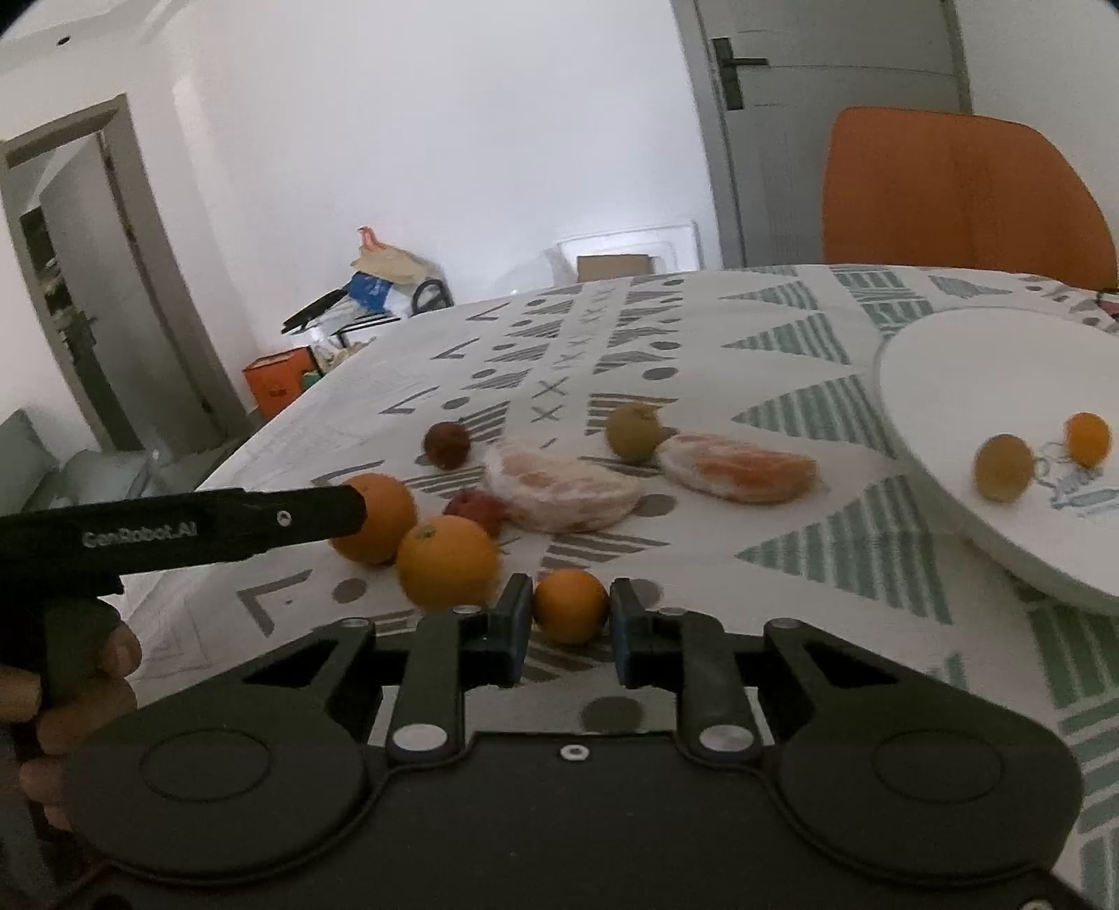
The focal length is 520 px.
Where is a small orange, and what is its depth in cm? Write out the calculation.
Pixel: (569, 604)
Edge pixels: (570, 568), (570, 646)
Size in pixels = 646 - 568 = 78 px
True size: about 2.0 cm
Distance = focal length * true size / size in pixels = 520 * 2.0 / 78 = 13.3 cm
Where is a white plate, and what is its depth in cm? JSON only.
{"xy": [930, 364], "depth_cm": 19.4}
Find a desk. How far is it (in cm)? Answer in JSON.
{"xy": [783, 308], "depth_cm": 32.9}
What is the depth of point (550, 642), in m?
0.166
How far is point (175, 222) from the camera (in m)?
1.752
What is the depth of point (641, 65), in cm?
119.5
